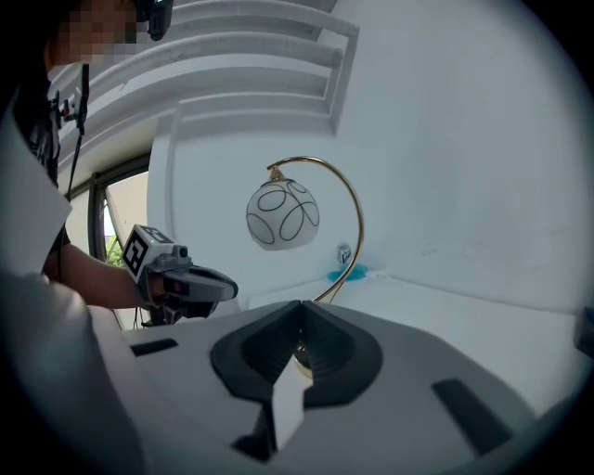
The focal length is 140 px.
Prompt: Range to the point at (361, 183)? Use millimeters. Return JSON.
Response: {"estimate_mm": 659}

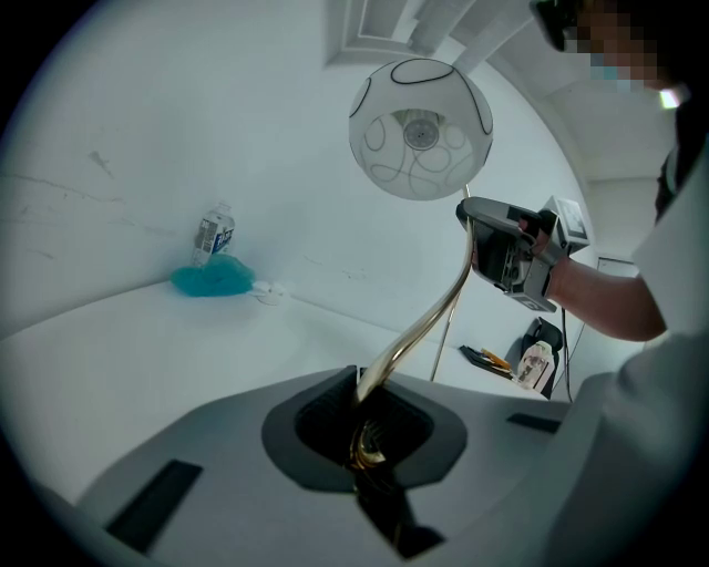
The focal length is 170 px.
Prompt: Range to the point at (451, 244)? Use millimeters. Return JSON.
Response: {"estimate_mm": 536}

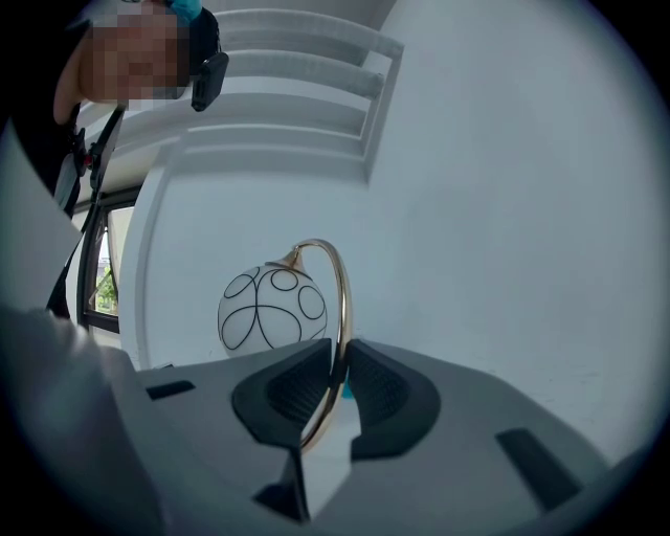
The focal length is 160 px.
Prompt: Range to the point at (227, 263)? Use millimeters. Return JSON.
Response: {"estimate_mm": 486}

